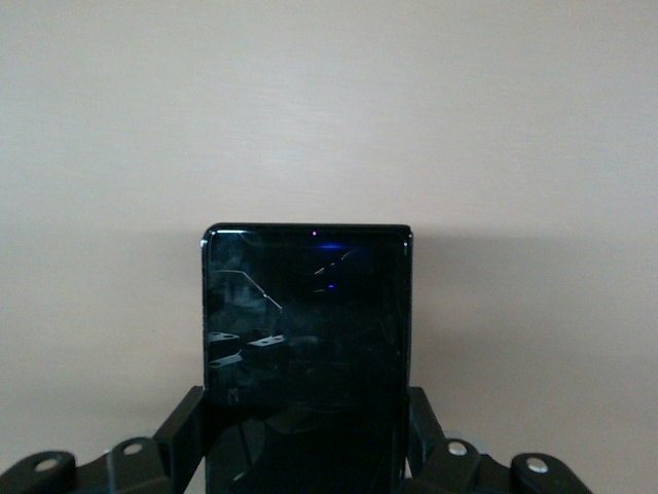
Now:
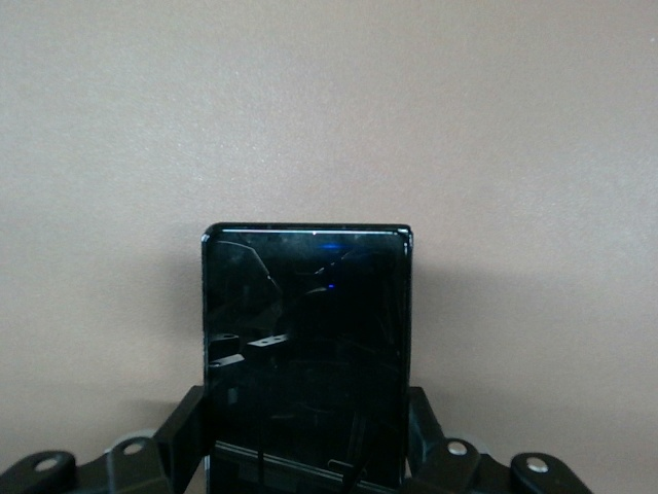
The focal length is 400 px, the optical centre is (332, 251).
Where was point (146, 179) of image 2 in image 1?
[529, 156]
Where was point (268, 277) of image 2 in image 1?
moved
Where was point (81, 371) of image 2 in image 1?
[483, 302]
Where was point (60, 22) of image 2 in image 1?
[466, 47]
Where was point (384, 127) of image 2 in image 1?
out of view
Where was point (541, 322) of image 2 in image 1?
out of view
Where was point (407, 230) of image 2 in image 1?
moved
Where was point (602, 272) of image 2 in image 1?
out of view
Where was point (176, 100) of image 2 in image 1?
[550, 93]
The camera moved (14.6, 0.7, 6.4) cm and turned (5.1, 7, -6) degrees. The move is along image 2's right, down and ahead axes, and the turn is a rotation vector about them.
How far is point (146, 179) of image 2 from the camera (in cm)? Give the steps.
Same point in image 1: (529, 156)
Lens distortion: small
With the camera's turn undone = (529, 156) rotated by (-5.1, -7, 6) degrees = (476, 214)
Parallax in x = 476 - 146 = 330 px
Pixels from centre = 476 - 332 = 144 px
Depth = (focal length * move right - pixels from centre * move ahead) / parallax = (400 * 14.6 - 144 * 6.4) / 330 = (5840 - 921.6) / 330 = 4918.4 / 330 = 14.9 cm
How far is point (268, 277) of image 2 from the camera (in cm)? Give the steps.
Same point in image 1: it moved, so can't triangulate
Estimated depth ≈ 12.9 cm
